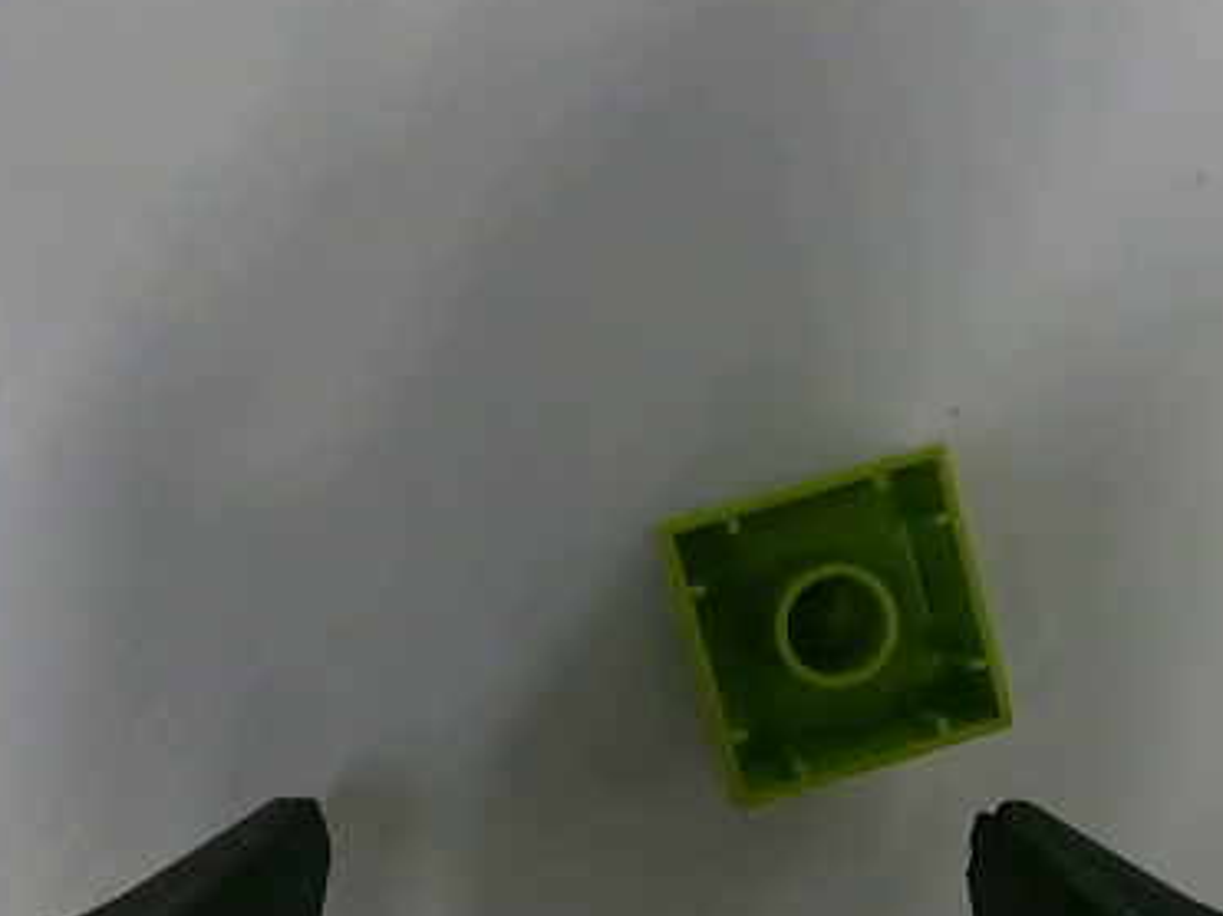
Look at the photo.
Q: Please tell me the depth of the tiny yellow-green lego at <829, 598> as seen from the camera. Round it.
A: 0.14 m
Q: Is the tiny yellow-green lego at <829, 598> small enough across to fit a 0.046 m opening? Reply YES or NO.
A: YES
